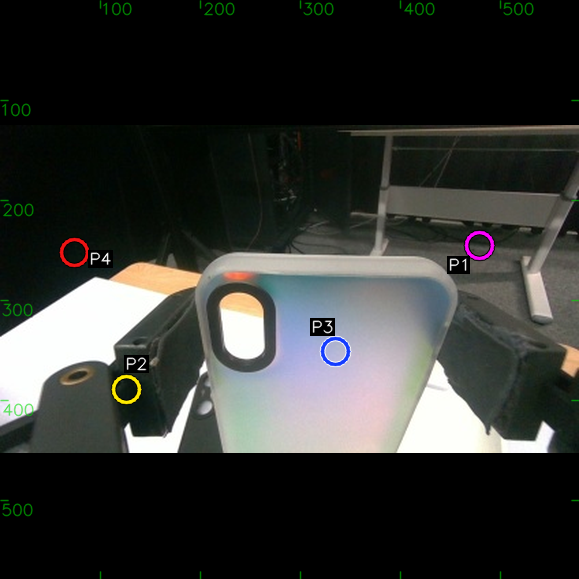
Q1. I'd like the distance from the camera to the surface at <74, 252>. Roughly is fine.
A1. Approx. 4 feet

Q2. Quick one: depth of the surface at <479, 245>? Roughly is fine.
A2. Approx. 6 feet

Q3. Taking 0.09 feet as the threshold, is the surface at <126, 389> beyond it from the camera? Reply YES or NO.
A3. YES

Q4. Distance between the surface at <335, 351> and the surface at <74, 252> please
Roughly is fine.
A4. Approx. 5 feet

